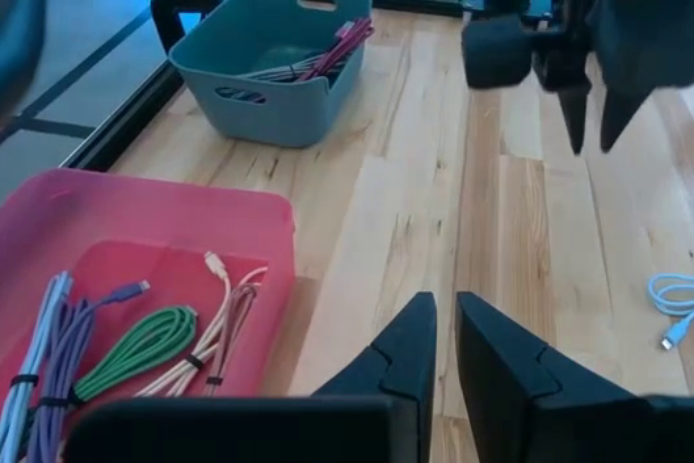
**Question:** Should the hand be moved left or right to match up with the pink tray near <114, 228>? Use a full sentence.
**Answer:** To line up with the pink tray near <114, 228>, the gripper must shift left.

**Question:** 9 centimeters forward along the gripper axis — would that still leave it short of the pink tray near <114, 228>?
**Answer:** yes

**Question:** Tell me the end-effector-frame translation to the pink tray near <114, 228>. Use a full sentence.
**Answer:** The fingertips will meet the pink tray near <114, 228> after a gripper-frame move of 23.9 centimeters to the left, 4.8 centimeters down and 21.3 centimeters forward.

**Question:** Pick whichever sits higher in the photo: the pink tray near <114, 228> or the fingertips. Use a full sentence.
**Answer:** The pink tray near <114, 228> is higher in the photo.

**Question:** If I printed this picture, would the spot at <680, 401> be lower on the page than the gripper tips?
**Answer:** Yes.

